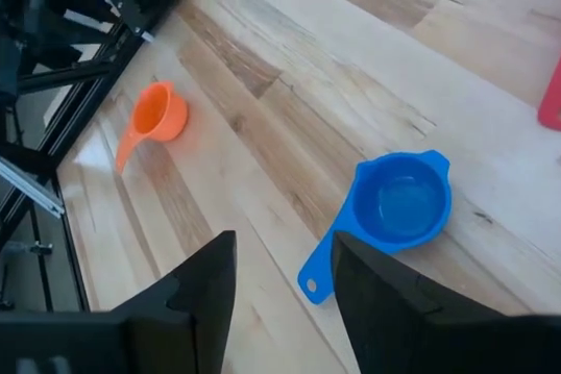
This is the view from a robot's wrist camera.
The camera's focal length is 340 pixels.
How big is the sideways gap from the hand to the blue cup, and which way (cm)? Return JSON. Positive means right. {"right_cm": 9.5}
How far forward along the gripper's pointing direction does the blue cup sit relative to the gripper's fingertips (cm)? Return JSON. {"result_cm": 13.9}
